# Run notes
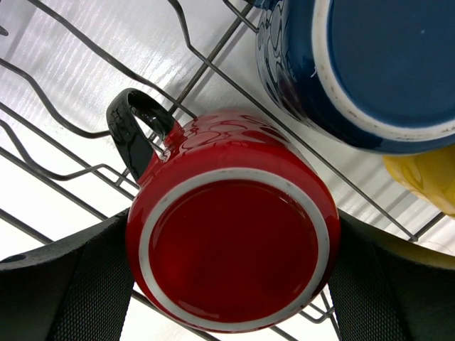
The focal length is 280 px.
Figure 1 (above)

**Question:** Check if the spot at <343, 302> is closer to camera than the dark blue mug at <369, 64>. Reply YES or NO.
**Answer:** NO

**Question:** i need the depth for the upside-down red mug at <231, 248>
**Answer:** The depth is 10.4 centimeters.

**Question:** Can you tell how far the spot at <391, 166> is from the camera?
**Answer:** Close to 17.1 centimeters.

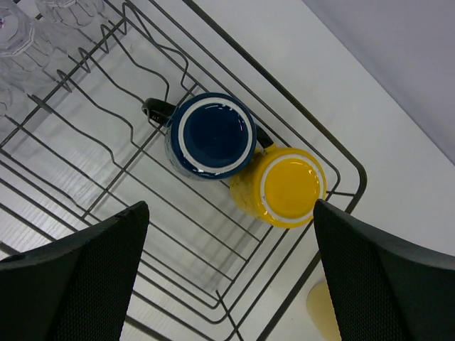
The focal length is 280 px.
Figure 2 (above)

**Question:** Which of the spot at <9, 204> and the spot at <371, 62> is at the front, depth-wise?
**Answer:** the spot at <9, 204>

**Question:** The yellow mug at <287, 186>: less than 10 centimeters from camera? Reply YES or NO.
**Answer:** NO

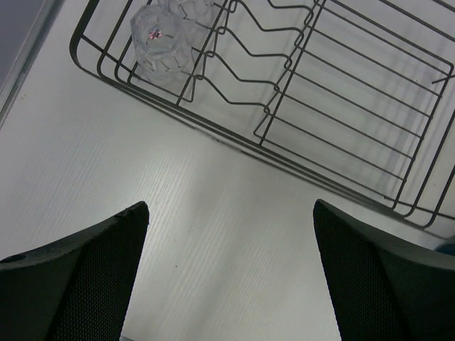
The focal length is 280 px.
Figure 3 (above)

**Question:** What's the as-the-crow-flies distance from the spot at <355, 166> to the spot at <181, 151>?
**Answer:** The distance is about 22.7 centimeters.

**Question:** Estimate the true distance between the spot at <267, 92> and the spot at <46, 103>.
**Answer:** ~26.8 centimeters

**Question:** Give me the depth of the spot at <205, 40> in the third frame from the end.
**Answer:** It's roughly 17.5 centimeters from the lens.

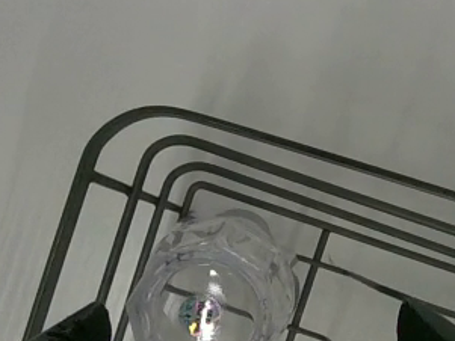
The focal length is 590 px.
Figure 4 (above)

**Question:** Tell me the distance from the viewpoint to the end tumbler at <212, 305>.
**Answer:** 19.0 centimeters.

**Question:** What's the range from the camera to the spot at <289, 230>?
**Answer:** It's roughly 27.0 centimeters from the lens.

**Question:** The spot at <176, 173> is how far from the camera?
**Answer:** Estimated at 27.6 centimeters.

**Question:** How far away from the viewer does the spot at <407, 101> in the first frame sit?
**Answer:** It's 8.6 centimeters away.

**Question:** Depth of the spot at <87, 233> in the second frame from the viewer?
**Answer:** 10.1 centimeters or so.

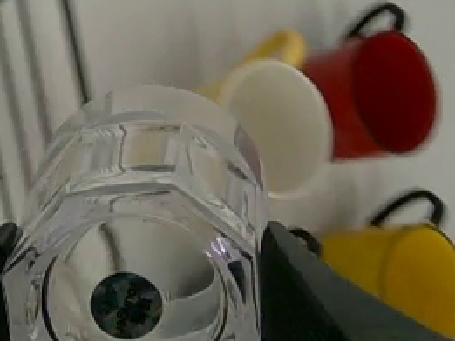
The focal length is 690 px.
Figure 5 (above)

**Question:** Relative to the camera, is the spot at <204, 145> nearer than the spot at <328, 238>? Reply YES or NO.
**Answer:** YES

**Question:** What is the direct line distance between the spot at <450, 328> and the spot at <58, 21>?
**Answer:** Roughly 34.1 centimeters in a straight line.

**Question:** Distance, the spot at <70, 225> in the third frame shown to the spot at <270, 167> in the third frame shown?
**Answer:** Somewhere around 25.4 centimeters.

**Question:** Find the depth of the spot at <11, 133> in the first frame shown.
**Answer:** I'd say 19.4 centimeters.

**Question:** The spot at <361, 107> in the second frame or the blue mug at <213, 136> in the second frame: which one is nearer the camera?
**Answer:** The blue mug at <213, 136> in the second frame is nearer the lens.

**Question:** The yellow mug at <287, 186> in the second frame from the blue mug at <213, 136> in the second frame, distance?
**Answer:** Best guess: 8.9 centimeters.

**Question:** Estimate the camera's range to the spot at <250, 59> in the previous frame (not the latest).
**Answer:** The depth is 28.0 centimeters.

